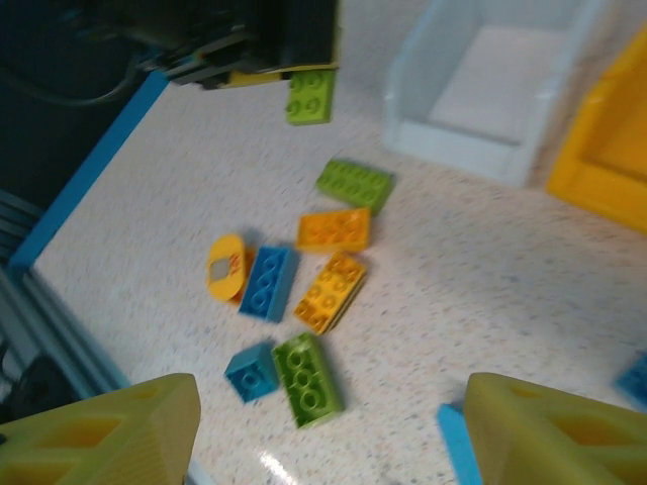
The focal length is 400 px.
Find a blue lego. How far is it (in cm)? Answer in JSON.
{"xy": [266, 295], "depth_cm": 33.6}
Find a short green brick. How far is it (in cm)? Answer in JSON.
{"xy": [356, 184], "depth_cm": 34.1}
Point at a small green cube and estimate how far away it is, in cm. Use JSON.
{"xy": [310, 86], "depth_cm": 25.0}
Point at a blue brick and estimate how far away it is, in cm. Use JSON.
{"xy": [630, 386], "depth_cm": 22.9}
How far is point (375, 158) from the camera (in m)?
0.370
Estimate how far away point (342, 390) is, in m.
0.299
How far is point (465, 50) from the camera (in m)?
0.368
